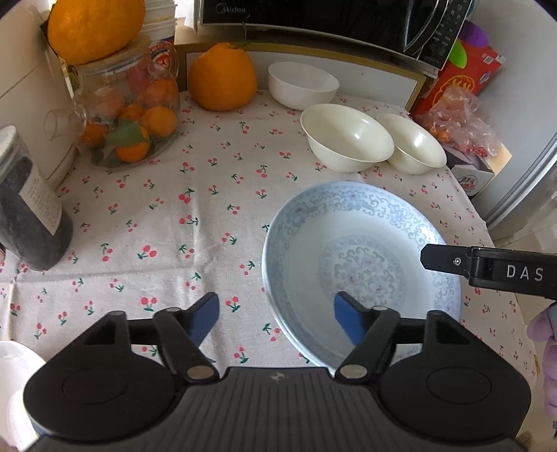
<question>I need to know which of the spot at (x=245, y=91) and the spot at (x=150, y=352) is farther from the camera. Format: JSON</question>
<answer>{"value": "spot at (x=245, y=91)"}</answer>
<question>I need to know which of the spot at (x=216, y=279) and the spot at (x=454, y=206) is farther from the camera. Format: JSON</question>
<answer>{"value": "spot at (x=454, y=206)"}</answer>
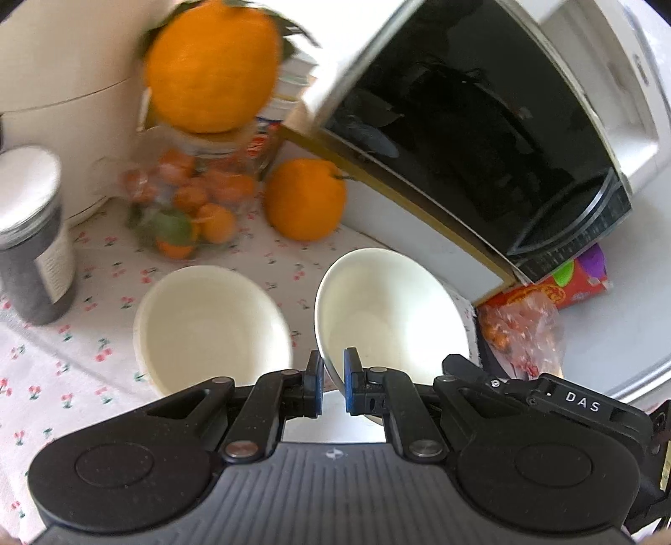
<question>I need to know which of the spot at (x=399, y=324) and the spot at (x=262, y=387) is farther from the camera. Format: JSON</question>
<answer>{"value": "spot at (x=399, y=324)"}</answer>
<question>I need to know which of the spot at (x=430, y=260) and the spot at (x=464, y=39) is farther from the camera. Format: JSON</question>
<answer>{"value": "spot at (x=430, y=260)"}</answer>
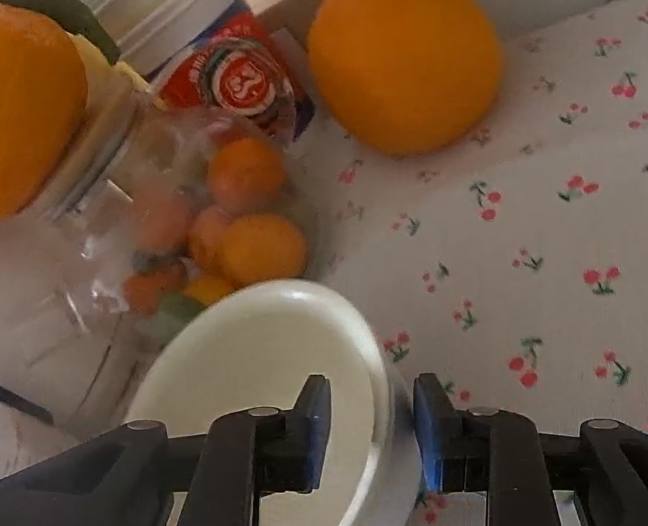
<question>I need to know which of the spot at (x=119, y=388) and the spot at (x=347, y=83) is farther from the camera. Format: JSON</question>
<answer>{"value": "spot at (x=119, y=388)"}</answer>
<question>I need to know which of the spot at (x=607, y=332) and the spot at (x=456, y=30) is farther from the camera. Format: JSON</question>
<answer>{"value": "spot at (x=456, y=30)"}</answer>
